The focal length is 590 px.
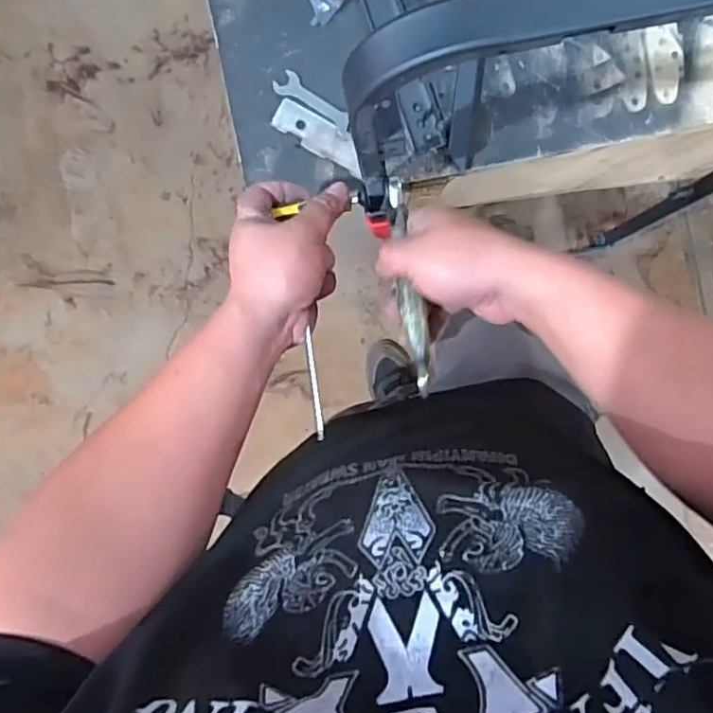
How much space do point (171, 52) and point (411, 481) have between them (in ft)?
4.48

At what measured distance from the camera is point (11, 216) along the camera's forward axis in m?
1.41

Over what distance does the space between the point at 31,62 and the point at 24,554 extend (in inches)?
55.89

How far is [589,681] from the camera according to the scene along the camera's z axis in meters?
0.22

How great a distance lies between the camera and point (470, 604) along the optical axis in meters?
0.28

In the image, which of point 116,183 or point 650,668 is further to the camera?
point 116,183

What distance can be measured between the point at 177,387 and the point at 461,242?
207 millimetres

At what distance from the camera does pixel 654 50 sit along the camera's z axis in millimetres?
559

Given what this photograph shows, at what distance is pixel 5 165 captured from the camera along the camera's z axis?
1.40 metres

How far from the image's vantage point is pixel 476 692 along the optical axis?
9.83 inches

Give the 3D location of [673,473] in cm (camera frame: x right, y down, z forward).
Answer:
(19.2, 7.0, 34.7)

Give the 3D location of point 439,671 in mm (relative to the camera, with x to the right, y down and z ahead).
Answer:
(37, 132, 262)

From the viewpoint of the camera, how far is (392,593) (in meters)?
0.29

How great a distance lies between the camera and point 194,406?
380mm

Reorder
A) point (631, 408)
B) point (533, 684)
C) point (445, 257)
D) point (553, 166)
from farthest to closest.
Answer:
point (553, 166)
point (445, 257)
point (631, 408)
point (533, 684)

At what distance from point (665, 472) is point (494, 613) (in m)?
0.16

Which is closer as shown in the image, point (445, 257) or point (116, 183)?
point (445, 257)

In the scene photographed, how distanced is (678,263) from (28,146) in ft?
5.04

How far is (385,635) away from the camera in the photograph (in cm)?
27.7

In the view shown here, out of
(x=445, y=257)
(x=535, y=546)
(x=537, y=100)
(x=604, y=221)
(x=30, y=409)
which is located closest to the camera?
(x=535, y=546)

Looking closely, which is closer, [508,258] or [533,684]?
[533,684]

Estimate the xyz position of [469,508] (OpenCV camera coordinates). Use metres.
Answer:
(0.060, 0.077, 0.312)

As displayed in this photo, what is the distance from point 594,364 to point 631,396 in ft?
0.10
